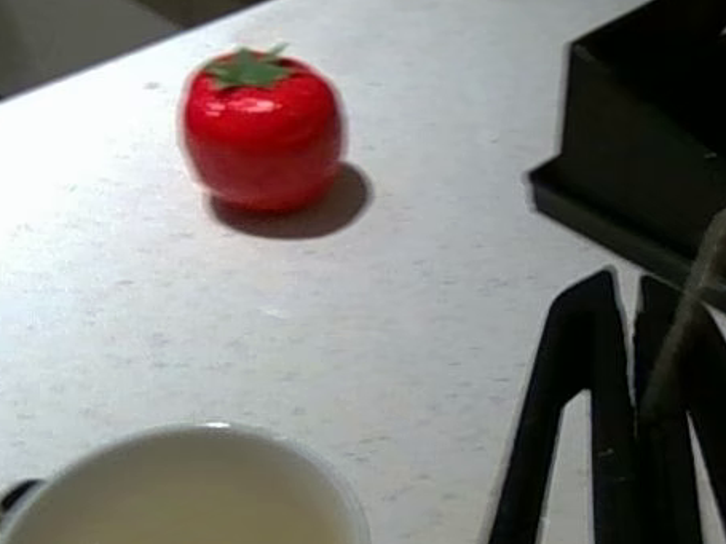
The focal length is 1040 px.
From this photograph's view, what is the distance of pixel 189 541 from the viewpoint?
0.302 m

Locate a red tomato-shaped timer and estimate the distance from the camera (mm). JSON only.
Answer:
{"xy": [264, 126], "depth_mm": 491}

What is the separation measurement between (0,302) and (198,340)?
0.092 metres

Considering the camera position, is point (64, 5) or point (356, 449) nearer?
point (356, 449)

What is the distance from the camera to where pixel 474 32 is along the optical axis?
2.173 feet

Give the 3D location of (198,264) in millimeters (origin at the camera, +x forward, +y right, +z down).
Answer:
(502, -73, -2)

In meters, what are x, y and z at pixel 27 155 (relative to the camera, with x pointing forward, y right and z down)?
(0.576, -0.168, -0.058)

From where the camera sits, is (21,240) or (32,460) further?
(21,240)

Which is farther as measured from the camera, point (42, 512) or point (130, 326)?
point (130, 326)

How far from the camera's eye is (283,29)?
67.2cm

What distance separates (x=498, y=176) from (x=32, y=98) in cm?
26.4

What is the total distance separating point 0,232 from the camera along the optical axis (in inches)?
20.73

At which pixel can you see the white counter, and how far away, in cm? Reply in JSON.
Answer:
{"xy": [43, 302], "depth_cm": 48.6}

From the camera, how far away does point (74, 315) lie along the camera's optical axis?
478mm

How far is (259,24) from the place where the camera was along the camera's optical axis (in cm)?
67.8

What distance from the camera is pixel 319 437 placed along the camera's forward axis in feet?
1.368

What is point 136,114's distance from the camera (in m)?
0.603

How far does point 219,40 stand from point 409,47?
0.115m

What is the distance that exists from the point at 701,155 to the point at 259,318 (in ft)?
0.672
